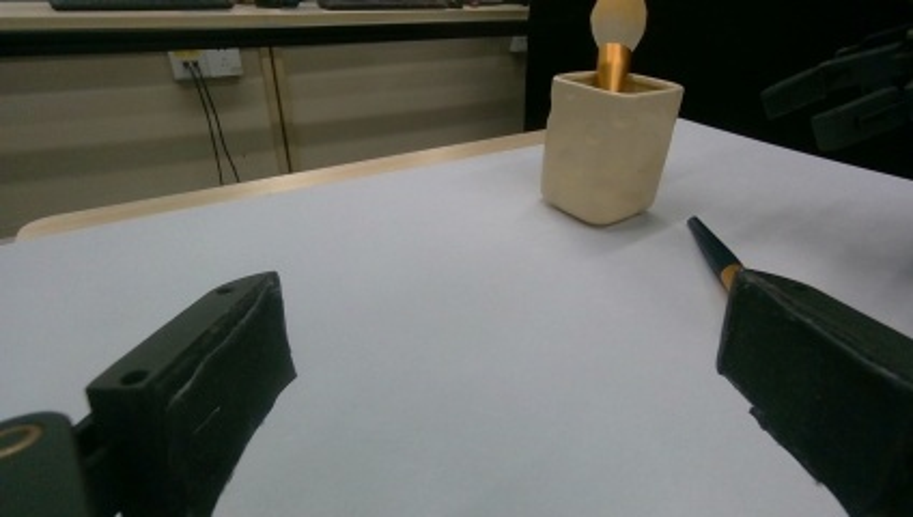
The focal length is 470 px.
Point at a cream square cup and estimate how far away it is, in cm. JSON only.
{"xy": [610, 128], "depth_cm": 34.1}
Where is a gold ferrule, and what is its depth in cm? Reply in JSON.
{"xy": [612, 65], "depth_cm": 38.3}
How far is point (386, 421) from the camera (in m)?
0.217
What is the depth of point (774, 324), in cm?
7.6
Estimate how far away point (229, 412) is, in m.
0.072
